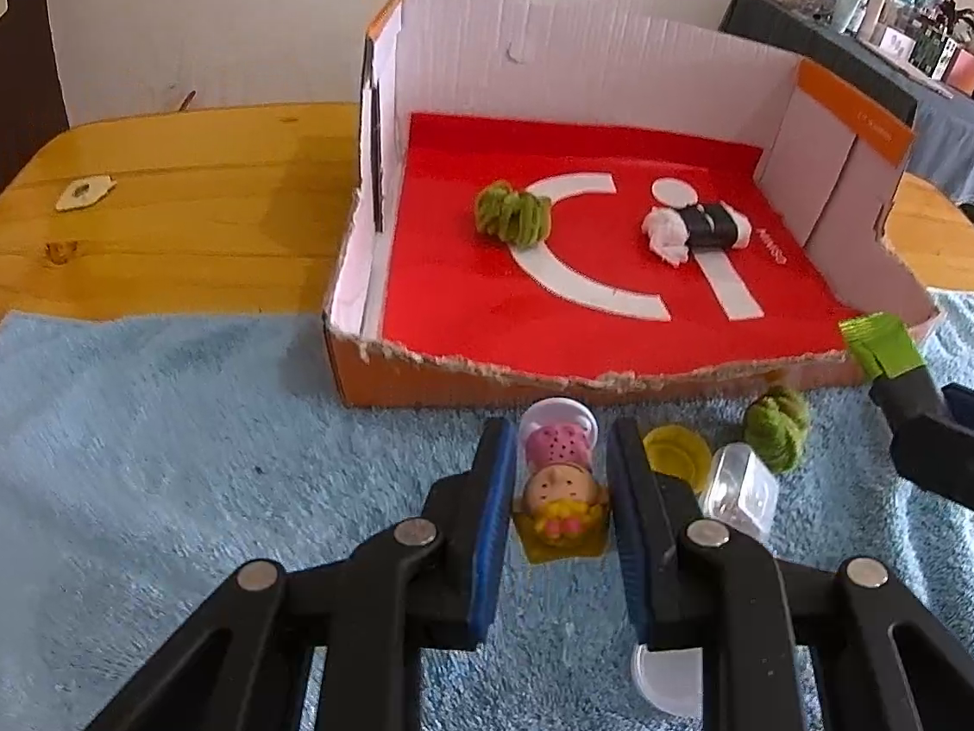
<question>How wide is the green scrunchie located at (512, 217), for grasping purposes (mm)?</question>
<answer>42 mm.</answer>
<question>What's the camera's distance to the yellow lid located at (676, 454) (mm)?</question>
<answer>195 mm.</answer>
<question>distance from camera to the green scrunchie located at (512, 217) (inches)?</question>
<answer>10.5 in.</answer>
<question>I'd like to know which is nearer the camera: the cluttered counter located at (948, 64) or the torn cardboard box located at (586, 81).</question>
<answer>The torn cardboard box.</answer>
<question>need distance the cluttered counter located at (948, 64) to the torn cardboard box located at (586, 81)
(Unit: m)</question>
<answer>1.356 m.</answer>
